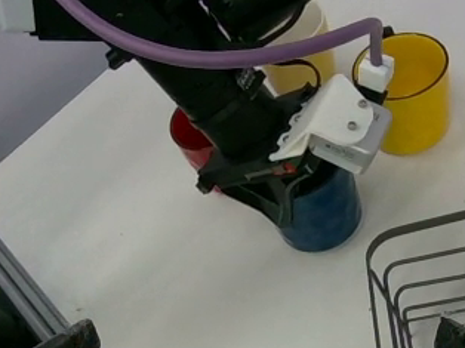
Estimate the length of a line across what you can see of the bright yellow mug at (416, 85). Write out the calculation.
True size ≈ 11.2 cm
Endpoints: (414, 153), (418, 35)
Size in the image = √((418 - 414)² + (153 - 35)²) = 118 px
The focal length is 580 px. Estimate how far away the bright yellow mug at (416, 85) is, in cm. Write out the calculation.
Depth = focal length · true size / size in the image = 580 · 11.2 / 118 = 55.1 cm
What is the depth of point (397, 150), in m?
0.583
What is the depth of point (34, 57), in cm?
80.3
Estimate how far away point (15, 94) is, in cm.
81.2
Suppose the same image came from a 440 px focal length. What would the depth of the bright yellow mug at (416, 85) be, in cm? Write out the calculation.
Depth = focal length · true size / size in the image = 440 · 11.2 / 118 = 41.8 cm
